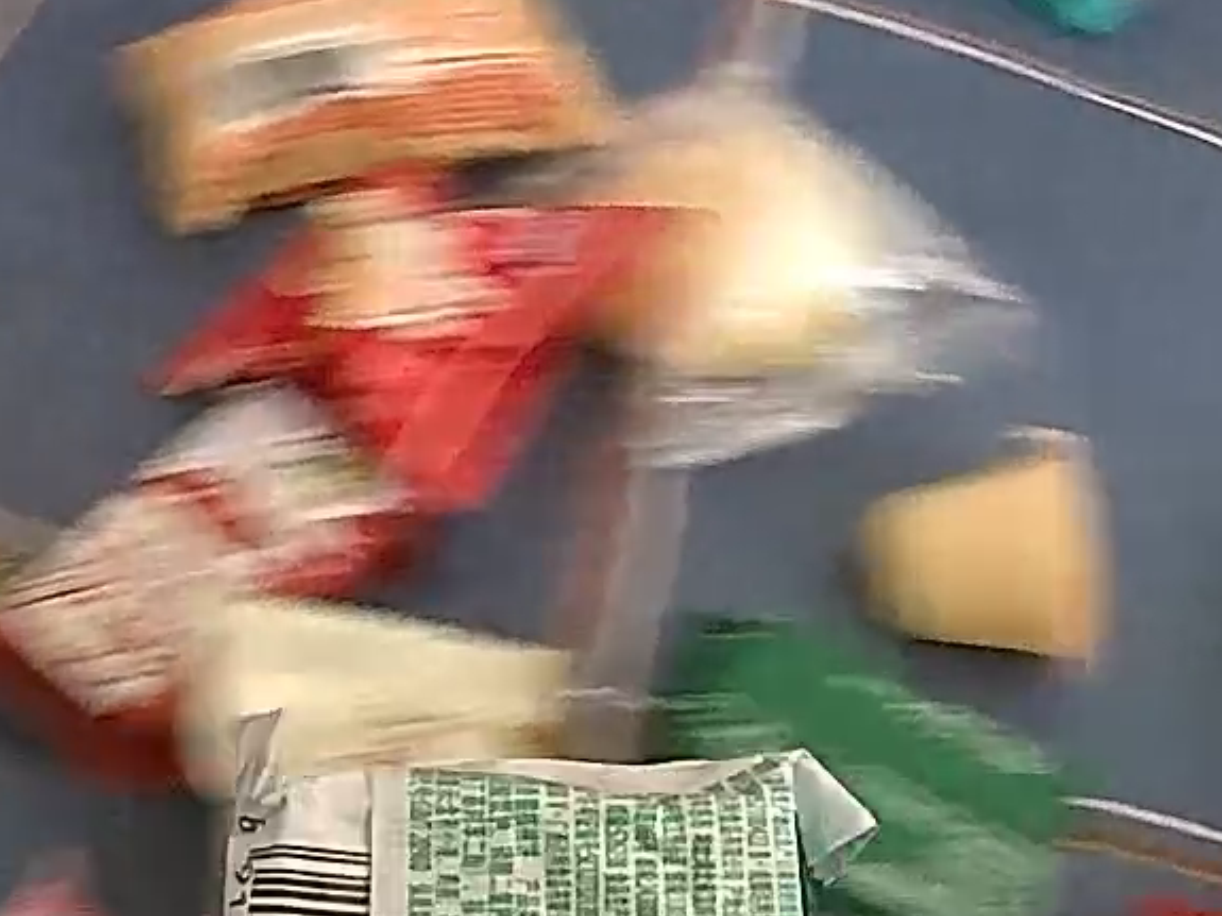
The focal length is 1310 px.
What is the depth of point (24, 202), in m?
0.264
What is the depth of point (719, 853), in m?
0.106
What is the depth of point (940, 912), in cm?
18.6
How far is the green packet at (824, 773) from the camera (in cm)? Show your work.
Real size ≈ 7.2 cm
Edges: (667, 674), (1045, 913)
Size in the image = sqrt((1045 - 667)^2 + (913 - 674)^2) = 447 px
Distance = focal length * real size / size in the image = 1310 * 7.2 / 447 = 21.1 cm
